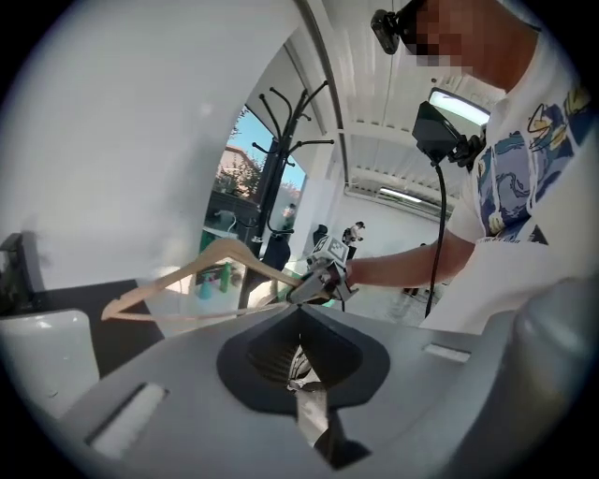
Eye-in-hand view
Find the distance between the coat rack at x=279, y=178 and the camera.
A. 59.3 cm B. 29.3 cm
A
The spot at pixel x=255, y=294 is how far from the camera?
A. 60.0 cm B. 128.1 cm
B
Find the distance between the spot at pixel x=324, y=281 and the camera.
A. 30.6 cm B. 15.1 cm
A
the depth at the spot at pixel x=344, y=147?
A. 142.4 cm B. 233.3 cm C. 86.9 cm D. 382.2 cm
B
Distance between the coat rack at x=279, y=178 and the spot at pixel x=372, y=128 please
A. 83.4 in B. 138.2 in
A
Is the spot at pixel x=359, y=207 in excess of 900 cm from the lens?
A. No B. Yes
A
